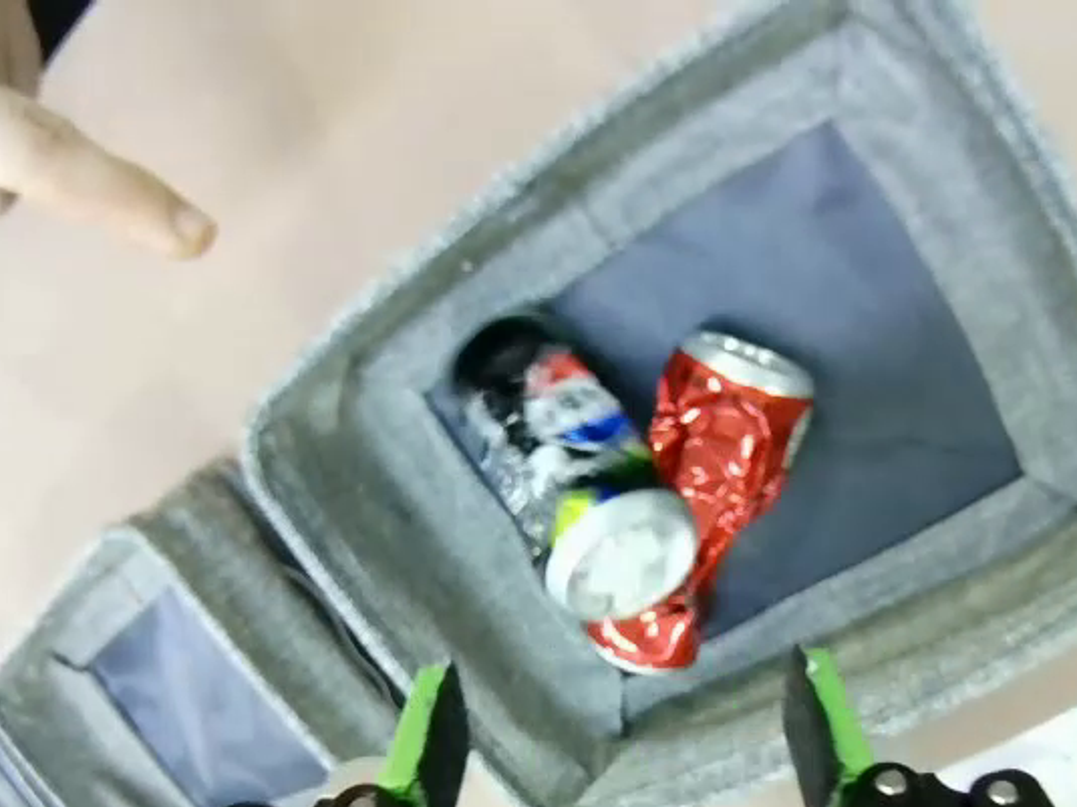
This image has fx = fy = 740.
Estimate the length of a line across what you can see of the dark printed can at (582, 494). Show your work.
Actual span ≈ 12.2 cm
Opposite edges: (477, 335), (653, 603)
Span in the image = √((653 − 477)² + (603 − 335)²) = 321 px
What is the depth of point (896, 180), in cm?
24.1
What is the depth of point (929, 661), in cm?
24.9
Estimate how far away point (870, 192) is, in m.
0.246
